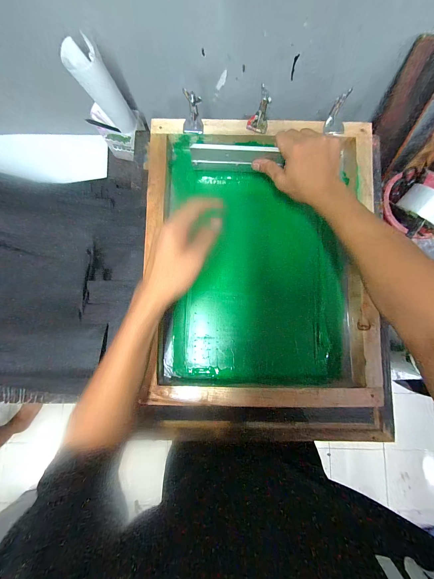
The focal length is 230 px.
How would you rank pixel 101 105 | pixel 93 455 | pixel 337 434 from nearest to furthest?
pixel 93 455 → pixel 337 434 → pixel 101 105

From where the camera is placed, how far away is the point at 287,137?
0.34 metres

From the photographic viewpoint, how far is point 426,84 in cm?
42.3

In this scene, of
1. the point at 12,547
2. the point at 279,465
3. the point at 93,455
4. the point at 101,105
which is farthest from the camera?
the point at 101,105

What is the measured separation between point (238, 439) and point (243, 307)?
234 mm

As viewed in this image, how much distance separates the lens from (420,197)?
448 mm

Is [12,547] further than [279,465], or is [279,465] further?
[279,465]

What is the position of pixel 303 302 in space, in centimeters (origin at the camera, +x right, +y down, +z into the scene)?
(16.5, 2.6, 43.1)

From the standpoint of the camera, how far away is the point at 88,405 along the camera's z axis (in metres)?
0.27

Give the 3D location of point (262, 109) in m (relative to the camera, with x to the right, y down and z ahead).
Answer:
(0.081, -0.324, 0.405)

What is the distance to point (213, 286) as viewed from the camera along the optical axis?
0.43 meters

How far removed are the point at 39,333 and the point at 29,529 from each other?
0.49m

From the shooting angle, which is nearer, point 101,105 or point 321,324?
point 321,324

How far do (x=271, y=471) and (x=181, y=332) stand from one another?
10.73 inches

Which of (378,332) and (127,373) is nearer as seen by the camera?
(127,373)

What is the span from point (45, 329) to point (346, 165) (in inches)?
31.89

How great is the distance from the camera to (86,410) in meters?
0.27

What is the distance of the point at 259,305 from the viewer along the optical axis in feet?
1.44

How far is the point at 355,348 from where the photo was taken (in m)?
0.40

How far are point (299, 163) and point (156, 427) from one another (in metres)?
0.48

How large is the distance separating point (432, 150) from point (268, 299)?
1.734 feet

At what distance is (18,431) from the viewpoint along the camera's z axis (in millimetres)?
1131

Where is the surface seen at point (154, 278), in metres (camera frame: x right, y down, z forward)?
(-0.073, -0.013, 0.262)
